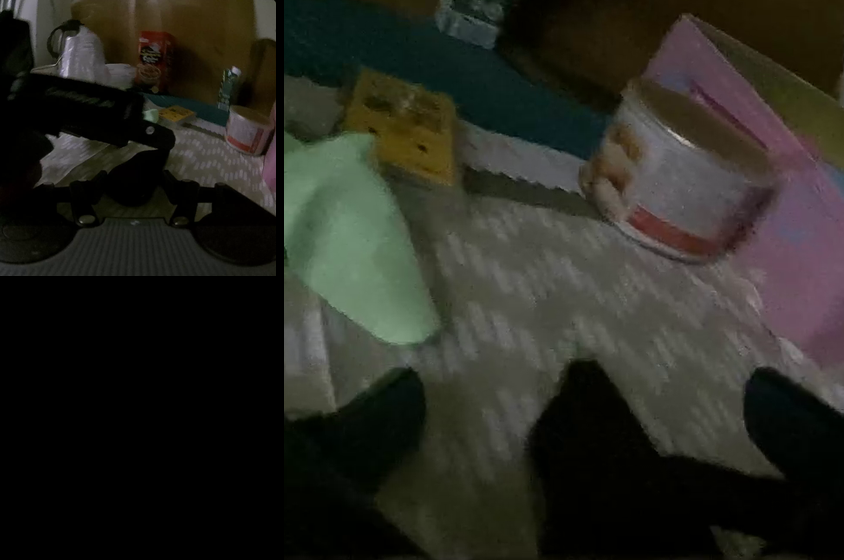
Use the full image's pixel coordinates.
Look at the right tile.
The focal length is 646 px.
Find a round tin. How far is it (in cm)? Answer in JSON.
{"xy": [683, 180], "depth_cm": 27.3}
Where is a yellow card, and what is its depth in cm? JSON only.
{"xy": [405, 137], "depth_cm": 23.4}
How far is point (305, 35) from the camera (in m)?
0.285
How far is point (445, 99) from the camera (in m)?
0.279
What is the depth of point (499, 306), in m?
0.202
